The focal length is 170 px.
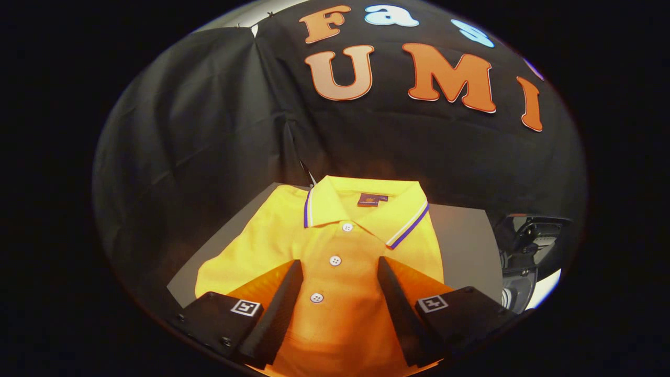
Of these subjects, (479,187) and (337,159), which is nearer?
(479,187)

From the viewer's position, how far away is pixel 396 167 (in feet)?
2.724

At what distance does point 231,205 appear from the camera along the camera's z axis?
2.545 feet

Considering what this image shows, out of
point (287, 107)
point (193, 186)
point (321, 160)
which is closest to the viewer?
point (193, 186)

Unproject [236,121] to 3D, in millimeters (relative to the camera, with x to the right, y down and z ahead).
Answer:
(-519, -427, 676)

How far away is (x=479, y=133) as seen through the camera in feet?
1.606

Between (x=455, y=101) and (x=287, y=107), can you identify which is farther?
(x=287, y=107)

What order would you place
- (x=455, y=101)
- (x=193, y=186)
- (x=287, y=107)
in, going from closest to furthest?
(x=455, y=101), (x=193, y=186), (x=287, y=107)

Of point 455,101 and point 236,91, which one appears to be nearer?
point 455,101

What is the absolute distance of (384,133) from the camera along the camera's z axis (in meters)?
0.732

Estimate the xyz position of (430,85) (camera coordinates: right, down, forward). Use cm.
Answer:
(35.6, -50.0, 46.6)

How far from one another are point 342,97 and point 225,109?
1.899ft

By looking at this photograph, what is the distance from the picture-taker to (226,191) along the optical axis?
0.735m

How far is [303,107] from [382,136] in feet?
1.582

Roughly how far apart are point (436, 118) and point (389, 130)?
230mm

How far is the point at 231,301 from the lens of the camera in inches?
2.42

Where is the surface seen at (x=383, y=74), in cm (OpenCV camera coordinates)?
(18.4, -57.6, 52.2)

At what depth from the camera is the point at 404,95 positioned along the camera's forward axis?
1.815ft

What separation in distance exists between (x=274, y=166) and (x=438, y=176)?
90.2cm

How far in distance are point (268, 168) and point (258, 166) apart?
74 millimetres

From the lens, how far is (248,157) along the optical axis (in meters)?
0.800

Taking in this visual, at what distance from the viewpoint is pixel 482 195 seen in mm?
652

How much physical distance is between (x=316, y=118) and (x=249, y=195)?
609 mm
